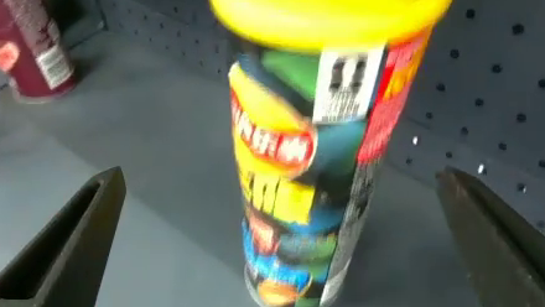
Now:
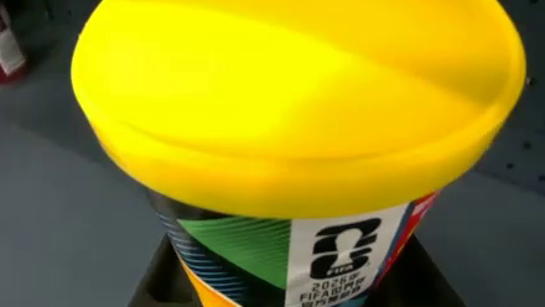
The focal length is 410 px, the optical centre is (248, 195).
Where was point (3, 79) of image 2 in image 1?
[49, 92]
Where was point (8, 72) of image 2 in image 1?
[52, 86]
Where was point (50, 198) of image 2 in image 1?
hidden
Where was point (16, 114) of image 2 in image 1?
[56, 129]
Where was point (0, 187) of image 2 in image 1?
[29, 205]
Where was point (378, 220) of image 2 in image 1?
on the gripper
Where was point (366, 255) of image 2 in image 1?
on the gripper
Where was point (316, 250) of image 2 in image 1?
on the gripper
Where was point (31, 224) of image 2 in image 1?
hidden
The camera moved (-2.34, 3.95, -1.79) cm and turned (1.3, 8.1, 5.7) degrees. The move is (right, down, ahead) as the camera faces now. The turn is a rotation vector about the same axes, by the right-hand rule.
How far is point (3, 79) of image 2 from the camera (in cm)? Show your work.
In image 1: (49, 92)
Lens distortion: small
Corrected for the turn = (49, 92) rotated by (-1.3, -8.1, -5.7) degrees = (-37, 118)
Parallax in x = -37 − 3 = -40 px
Pixels from centre = -37 − 248 = -285 px
Depth = (focal length × move right − pixels from centre × move ahead) / parallax = (410 × (-2.34) − (-285) × (-1.79)) / (-40) = (-959.4 − 510.15) / (-40) = -1469.55 / (-40) = 36.7 cm
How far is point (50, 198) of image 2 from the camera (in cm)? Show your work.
In image 1: hidden, so can't triangulate
Estimated depth ≈ 29.9 cm
